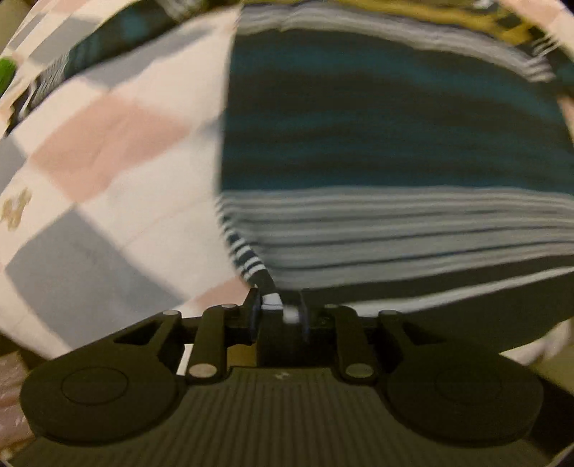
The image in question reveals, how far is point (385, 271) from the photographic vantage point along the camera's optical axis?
17.6cm

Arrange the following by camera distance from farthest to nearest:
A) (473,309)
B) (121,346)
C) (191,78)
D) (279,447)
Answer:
(191,78) → (473,309) → (121,346) → (279,447)

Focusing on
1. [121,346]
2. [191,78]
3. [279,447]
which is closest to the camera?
[279,447]

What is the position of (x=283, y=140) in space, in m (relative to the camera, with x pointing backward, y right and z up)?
(-0.189, -0.001, 0.066)

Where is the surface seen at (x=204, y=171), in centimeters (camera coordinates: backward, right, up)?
(-19.2, -6.0, 4.4)

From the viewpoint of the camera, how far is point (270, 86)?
0.635 ft

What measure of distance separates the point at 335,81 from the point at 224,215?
0.14 meters

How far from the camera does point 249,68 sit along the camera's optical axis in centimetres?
19.7

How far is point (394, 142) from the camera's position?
7.33 inches

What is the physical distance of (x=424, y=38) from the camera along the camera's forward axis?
0.20 m

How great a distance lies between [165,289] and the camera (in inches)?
7.11

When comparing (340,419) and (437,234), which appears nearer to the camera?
(340,419)

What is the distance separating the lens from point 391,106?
0.622ft

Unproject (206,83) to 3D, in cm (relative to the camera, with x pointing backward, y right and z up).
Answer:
(-20.5, -6.9, 13.1)

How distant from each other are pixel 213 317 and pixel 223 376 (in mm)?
35

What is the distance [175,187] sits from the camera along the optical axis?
191 millimetres

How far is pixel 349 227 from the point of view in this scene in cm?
18.2

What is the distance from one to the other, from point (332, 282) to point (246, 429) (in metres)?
0.14

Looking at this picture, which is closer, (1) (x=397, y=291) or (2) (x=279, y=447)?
(2) (x=279, y=447)

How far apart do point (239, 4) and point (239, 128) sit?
19.0 cm

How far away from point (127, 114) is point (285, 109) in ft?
0.50

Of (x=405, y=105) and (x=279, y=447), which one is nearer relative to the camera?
(x=279, y=447)

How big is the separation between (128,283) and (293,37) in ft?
0.83
